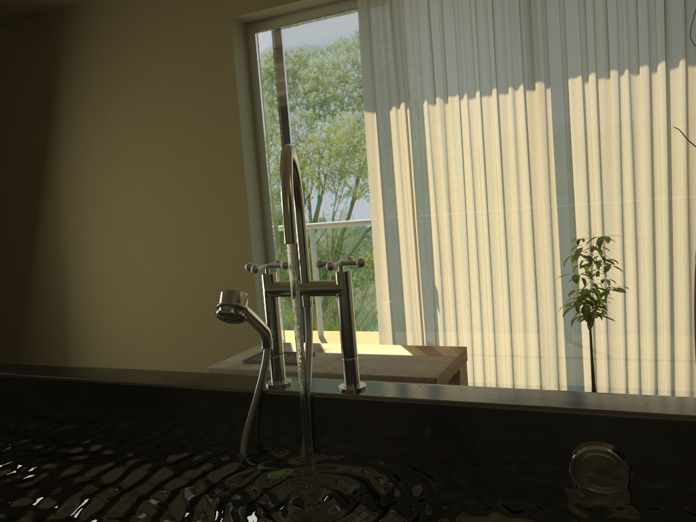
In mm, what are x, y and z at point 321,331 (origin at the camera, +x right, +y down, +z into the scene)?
(-171, 508, 3848)

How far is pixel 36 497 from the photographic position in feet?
3.45

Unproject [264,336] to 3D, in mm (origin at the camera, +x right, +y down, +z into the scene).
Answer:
(-162, 164, 1163)

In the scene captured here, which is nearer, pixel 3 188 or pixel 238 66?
pixel 238 66

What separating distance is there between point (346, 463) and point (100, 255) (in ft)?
12.3

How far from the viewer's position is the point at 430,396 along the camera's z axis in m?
1.06

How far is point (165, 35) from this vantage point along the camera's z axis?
12.8 feet

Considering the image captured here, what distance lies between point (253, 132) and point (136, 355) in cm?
180

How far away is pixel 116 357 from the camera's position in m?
4.38

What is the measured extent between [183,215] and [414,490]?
10.9ft

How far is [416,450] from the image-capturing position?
106 cm

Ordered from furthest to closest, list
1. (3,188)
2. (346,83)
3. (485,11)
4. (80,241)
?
(3,188) > (80,241) > (346,83) > (485,11)

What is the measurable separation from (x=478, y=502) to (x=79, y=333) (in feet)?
13.9

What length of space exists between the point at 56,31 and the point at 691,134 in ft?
13.5

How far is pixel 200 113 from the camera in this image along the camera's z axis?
386 cm

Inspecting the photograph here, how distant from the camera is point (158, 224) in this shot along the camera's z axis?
4092 millimetres

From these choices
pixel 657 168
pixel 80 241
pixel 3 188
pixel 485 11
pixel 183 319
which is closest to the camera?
pixel 657 168

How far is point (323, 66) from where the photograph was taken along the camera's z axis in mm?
3661

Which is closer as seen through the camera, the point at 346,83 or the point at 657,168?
the point at 657,168

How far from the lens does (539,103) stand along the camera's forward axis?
2.98 meters

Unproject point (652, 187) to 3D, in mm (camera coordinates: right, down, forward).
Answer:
(1417, -298, 2809)

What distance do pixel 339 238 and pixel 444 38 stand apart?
1.31m

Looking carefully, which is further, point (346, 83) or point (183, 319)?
point (183, 319)
